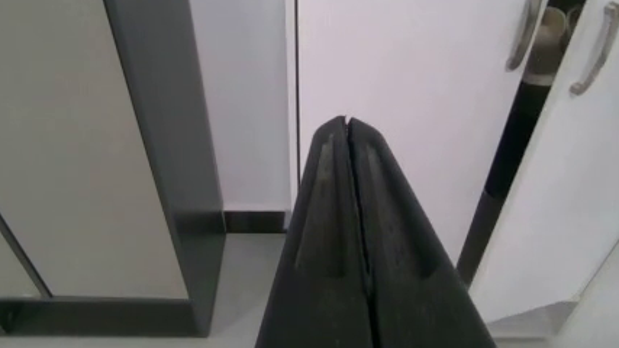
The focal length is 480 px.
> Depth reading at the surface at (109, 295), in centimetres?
About 80.2 centimetres.
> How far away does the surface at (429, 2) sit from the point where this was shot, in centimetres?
About 46.1 centimetres.
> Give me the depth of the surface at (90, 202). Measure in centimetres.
About 64.9 centimetres.
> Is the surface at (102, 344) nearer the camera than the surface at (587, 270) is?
Nope.
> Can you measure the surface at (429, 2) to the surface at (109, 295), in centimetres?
About 68.0 centimetres.
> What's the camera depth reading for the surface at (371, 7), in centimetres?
About 46.5 centimetres.
